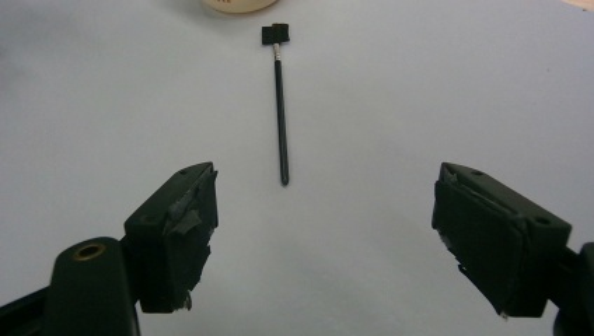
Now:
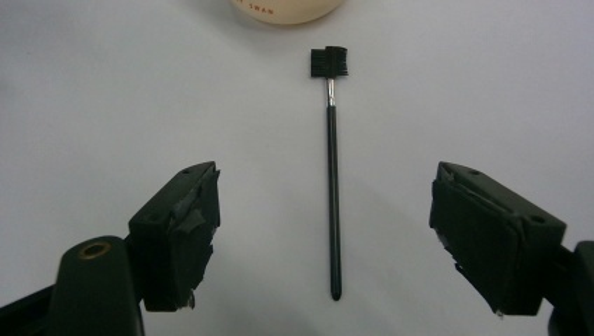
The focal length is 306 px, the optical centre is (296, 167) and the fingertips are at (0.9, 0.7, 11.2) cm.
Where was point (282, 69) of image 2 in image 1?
[239, 44]
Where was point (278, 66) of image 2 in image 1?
[236, 41]
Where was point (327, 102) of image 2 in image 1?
[274, 60]
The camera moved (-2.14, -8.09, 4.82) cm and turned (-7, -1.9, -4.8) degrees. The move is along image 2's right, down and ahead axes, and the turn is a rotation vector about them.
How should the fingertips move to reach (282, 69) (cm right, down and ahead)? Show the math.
Match in image 1: (239, 44)
Lens distortion: small
Corrected for the turn = (239, 44) rotated by (7, 1.9, 4.8) degrees = (259, -5)
Disparity in y = -5 − 69 = -74 px
Pixels from centre = -5 − 167 = -172 px
Depth = (focal length × move down − pixels from centre × move ahead) / disparity = (306 × (-8.09) − (-172) × 4.82) / (-74) = (-2475.54 − (-829.04)) / (-74) = -1646.5 / (-74) = 22.2 cm
Right of the camera = (x − centre x) × depth / focal length = (282 − 296) × 22.2 / 306 = -1.0 cm
Down from the camera = (y − centre y) × depth / focal length = (69 − 167) × 22.2 / 306 = -7.1 cm
Offset = (right, down, depth) − fingertips = (-1.0, -7.1, 22.2) − (0.9, 0.7, 11.2) = (-1.9, -7.8, 11.0) cm
Between the fingers? no
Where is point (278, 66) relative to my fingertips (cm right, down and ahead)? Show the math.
Match in image 1: (236, 41)
Lens distortion: small
Corrected for the turn = (236, 41) rotated by (7, 1.9, 4.8) degrees = (256, -9)
Disparity in y = -9 − 66 = -75 px
Pixels from centre = -9 − 167 = -176 px
Depth = (focal length × move down − pixels from centre × move ahead) / disparity = (306 × (-8.09) − (-176) × 4.82) / (-75) = (-2475.54 − (-848.32)) / (-75) = -1627.22 / (-75) = 21.7 cm
Right of the camera = (x − centre x) × depth / focal length = (278 − 296) × 21.7 / 306 = -1.3 cm
Down from the camera = (y − centre y) × depth / focal length = (66 − 167) × 21.7 / 306 = -7.2 cm
Offset = (right, down, depth) − fingertips = (-1.3, -7.2, 21.7) − (0.9, 0.7, 11.2) = (-2.2, -7.9, 10.5) cm
Between the fingers? no
